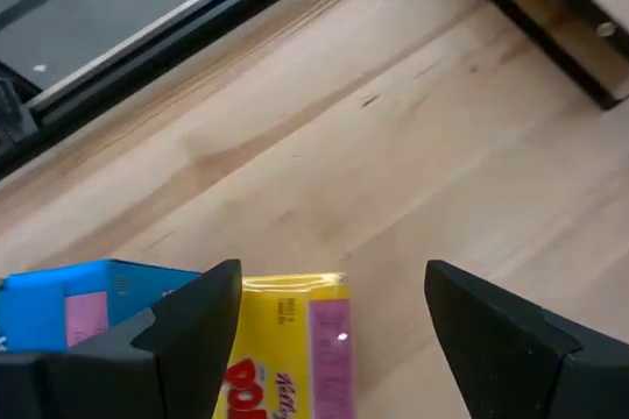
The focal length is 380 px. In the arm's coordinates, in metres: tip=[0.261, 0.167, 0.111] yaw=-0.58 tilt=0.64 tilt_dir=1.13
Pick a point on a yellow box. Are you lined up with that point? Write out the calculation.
Yellow box: pixel (291, 345)
Spot straight below the gripper: (339, 280)
Offset right in the picture ≈ -0.014 m
Offset up in the picture ≈ -0.019 m
Picture right, in the arm's axes = (cos(yaw), sin(yaw)) = (cos(-0.58), sin(-0.58)) = (0.836, -0.548)
Picture up, in the arm's axes = (-sin(yaw), cos(yaw)) = (0.548, 0.836)
Move = offset right × picture right + offset up × picture up = -0.014 × (0.836, -0.548) + (-0.019) × (0.548, 0.836) = (-0.022, -0.008) m
Target = tip + move = (0.261, 0.167) + (-0.022, -0.008) = (0.239, 0.159) m
Distance to move = √((-0.022)² + (-0.008)²) = 0.023 m
Lined up (within 0.02 m)? 0.023 ≥ 0.02, so no
